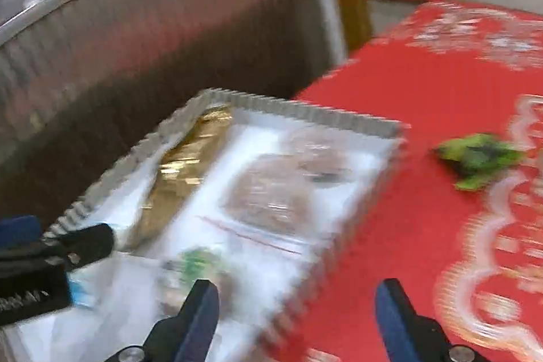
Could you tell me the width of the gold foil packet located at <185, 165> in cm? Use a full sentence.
A grasp on the gold foil packet located at <185, 165> requires a jaw opening of about 3.8 centimeters.
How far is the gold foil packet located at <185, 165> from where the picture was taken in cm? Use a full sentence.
The depth of the gold foil packet located at <185, 165> is 29.8 centimeters.
